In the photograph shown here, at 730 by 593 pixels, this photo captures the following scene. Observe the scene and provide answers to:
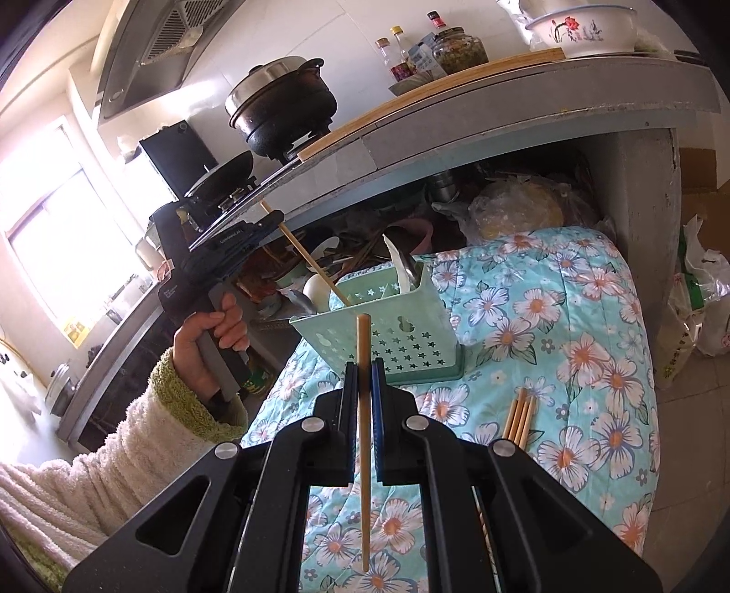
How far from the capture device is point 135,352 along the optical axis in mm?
971

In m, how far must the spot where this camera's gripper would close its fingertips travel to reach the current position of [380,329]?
0.184

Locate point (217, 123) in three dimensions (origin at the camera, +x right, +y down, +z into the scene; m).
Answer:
(-0.692, -0.855, 1.014)

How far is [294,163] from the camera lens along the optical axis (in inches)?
19.74

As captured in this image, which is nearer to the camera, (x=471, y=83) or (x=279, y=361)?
(x=471, y=83)

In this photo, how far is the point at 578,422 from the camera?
18.8 cm

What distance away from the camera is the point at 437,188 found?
2.628 feet

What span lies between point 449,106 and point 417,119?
0.048m

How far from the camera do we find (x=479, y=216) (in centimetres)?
53.1

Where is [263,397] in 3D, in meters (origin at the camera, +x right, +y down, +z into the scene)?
(-0.492, 0.478, 1.282)

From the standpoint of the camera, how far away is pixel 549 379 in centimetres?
24.3

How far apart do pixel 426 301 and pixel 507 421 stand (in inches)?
6.04

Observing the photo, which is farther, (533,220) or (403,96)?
(533,220)

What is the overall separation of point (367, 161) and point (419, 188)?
1.776 feet

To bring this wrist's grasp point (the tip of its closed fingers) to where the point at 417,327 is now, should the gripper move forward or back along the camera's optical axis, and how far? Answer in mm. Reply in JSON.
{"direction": "forward", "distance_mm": 165}

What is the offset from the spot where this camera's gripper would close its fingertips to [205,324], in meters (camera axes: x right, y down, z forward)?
(-0.162, -0.013, 0.128)

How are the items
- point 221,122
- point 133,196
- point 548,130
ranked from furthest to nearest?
point 133,196 → point 221,122 → point 548,130

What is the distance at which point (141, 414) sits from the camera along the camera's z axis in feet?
0.772

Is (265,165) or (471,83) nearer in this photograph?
(471,83)

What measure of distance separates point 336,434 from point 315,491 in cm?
30.5

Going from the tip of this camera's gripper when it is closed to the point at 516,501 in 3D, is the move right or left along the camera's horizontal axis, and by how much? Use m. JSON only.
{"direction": "right", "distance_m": 0.034}

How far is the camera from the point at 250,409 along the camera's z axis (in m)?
1.299

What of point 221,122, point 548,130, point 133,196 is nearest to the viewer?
point 548,130

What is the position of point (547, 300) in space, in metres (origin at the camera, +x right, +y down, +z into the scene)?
(0.243, -0.001, 0.310)

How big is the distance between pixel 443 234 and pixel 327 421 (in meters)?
0.734

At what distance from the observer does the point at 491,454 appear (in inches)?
2.42

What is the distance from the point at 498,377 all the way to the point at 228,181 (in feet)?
3.217
